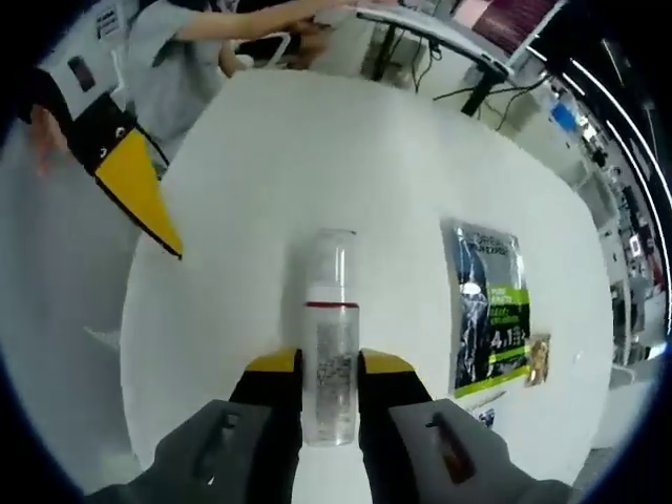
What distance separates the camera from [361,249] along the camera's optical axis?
0.164 m

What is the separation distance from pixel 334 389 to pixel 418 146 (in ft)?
0.819

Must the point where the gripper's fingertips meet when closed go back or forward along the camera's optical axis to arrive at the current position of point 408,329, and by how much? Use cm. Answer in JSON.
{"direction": "forward", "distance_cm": 2.0}

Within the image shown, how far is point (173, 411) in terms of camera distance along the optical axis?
9.7cm

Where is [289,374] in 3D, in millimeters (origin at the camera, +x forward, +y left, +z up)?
(79, 17, -49)

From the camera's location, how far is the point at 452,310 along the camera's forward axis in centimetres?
15.8

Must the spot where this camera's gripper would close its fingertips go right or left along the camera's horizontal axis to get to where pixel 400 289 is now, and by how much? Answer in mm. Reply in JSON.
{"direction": "right", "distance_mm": 39}

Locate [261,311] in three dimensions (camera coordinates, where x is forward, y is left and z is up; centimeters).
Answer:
(13.8, 4.6, -3.8)

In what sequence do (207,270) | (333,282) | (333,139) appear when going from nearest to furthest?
(333,282) < (207,270) < (333,139)

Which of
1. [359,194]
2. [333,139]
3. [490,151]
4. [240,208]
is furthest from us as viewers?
[490,151]

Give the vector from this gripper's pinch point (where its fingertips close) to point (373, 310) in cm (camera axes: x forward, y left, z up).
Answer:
(2.2, -1.7, 1.6)

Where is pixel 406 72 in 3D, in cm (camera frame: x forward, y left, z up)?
(123.0, -57.9, 140.4)

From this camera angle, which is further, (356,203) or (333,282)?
(356,203)

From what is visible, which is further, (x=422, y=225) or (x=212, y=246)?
(x=422, y=225)

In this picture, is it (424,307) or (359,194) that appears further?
(359,194)

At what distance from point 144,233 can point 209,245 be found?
71 mm

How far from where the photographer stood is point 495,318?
15.8 cm

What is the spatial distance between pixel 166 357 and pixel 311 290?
0.121 metres

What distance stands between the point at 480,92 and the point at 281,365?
25.07 inches

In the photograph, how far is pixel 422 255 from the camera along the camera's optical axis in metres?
0.171

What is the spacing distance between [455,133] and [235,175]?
0.974ft

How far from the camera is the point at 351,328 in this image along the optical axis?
0.106 m

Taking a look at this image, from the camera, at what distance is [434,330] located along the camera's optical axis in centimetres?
15.0

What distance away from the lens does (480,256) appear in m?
0.179

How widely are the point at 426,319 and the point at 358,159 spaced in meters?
0.154

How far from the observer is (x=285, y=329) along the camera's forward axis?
13.6 cm

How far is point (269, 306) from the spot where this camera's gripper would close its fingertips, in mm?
58
